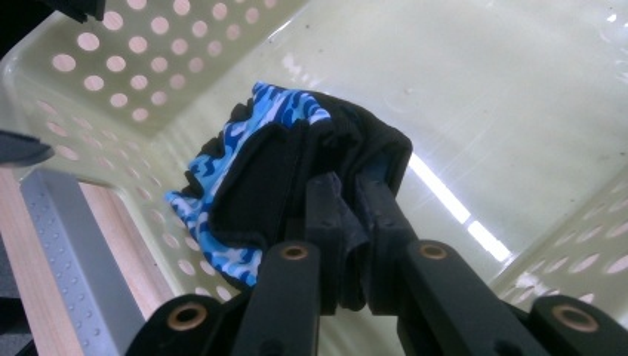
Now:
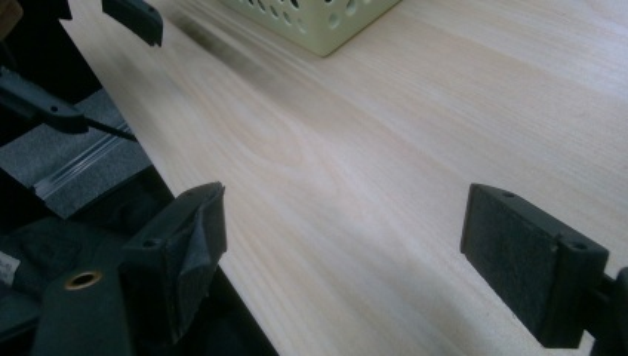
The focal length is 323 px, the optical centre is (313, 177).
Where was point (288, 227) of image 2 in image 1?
out of view
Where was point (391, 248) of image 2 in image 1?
out of view
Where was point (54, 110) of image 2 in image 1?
moved
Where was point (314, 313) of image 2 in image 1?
out of view
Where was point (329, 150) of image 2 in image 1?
out of view
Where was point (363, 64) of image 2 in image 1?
out of view
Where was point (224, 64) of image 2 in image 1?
out of view
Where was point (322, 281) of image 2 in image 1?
out of view
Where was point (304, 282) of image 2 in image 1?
out of view
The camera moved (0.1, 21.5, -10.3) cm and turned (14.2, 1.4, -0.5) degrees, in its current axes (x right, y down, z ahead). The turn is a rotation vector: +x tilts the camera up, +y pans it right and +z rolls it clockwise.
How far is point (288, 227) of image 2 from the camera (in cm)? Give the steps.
Match in image 1: out of view, so can't triangulate
Depth: about 15.6 cm
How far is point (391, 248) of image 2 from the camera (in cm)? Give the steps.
Match in image 1: out of view, so can't triangulate
Depth: about 13.9 cm
